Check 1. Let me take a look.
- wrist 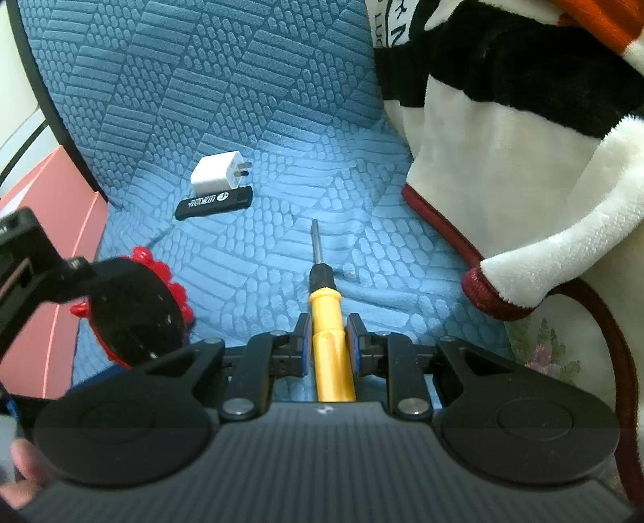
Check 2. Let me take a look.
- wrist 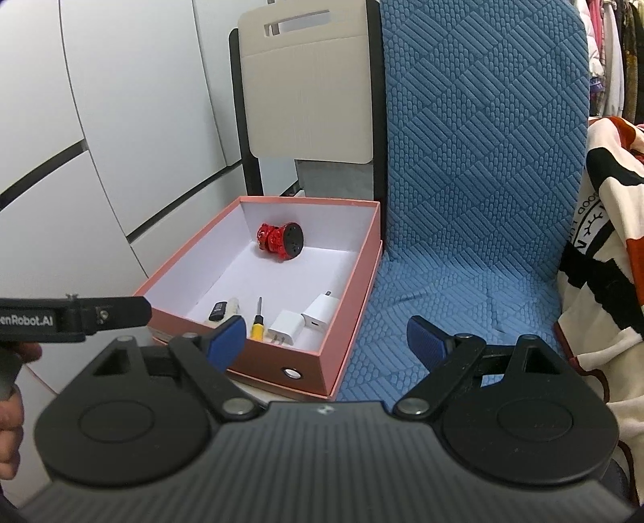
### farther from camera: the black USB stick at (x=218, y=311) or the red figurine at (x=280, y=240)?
red figurine

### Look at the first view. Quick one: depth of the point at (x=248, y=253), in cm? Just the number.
22.7

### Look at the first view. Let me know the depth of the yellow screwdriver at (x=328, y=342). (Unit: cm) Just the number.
12.3

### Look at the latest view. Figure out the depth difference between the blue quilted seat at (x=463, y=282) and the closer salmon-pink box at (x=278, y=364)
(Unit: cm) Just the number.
19.1

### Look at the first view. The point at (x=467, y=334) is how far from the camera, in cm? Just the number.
15.6

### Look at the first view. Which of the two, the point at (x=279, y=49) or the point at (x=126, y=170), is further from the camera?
point at (x=126, y=170)

